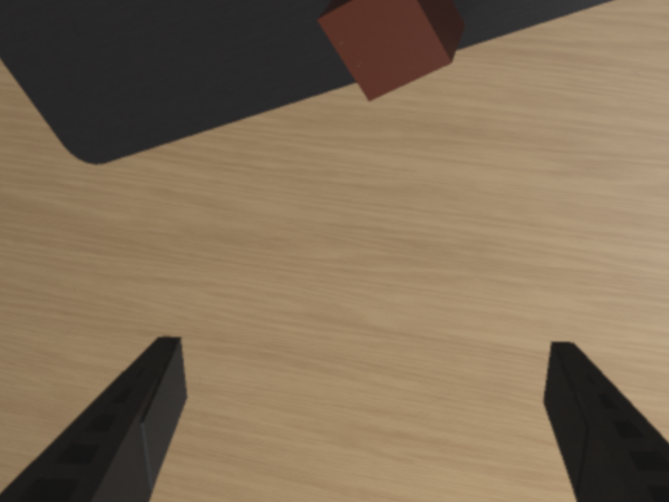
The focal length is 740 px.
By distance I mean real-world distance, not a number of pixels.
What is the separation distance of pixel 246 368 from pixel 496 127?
20.6cm

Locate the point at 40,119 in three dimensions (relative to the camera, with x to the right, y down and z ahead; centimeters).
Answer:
(-13.1, -5.9, 34.0)

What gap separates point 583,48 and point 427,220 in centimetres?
9.7

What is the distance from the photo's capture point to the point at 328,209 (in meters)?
0.328

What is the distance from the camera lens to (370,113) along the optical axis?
292 millimetres

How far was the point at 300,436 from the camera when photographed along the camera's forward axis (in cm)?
44.0

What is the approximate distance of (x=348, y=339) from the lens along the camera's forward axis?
14.83 inches

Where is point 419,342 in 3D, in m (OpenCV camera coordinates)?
(0.042, 0.045, 0.364)

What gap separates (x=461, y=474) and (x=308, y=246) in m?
0.173

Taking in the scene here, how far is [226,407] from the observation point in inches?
17.36

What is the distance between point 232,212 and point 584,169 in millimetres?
157

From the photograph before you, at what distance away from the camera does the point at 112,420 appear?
0.130 meters

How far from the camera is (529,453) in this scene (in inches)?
15.54

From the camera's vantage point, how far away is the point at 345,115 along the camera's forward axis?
295 millimetres
